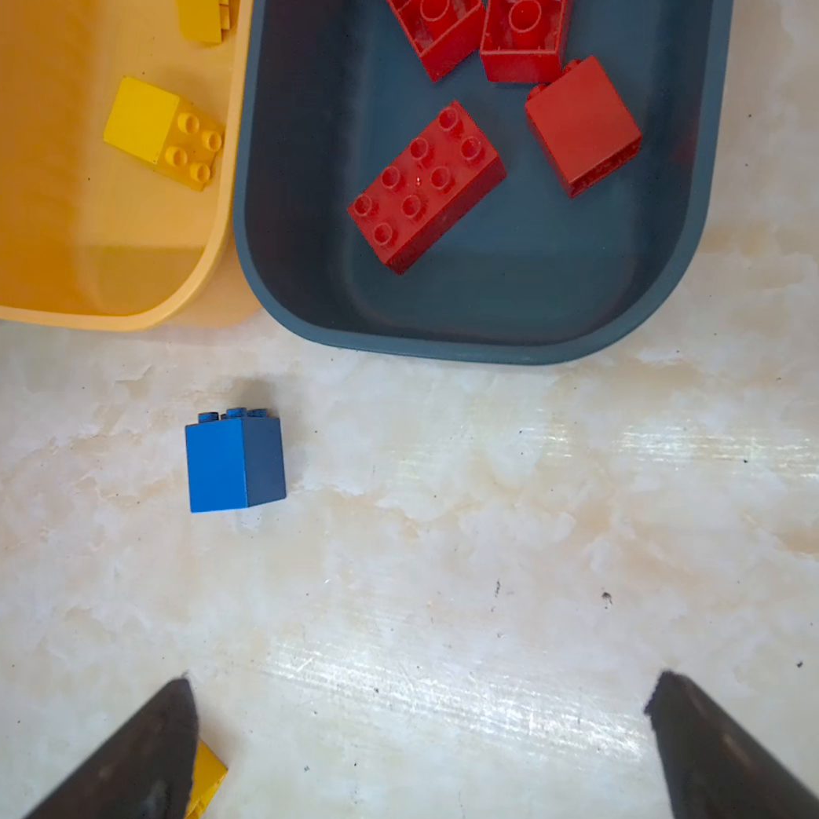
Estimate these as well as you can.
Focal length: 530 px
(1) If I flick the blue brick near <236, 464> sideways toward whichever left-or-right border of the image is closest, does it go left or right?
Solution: left
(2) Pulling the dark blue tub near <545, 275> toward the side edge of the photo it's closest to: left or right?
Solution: right
